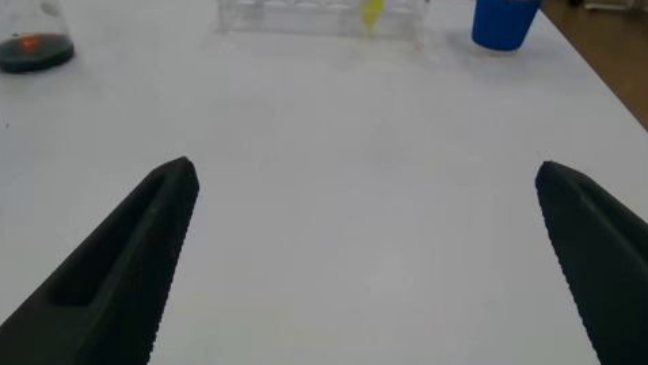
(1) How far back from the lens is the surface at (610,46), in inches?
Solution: 89.0 inches, roughly.
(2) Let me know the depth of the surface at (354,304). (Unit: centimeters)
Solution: Depth: 25.7 centimeters.
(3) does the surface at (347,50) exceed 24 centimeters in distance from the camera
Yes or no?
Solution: yes
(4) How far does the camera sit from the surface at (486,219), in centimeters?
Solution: Estimated at 31.2 centimeters.
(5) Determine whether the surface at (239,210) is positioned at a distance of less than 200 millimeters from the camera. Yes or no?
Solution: no
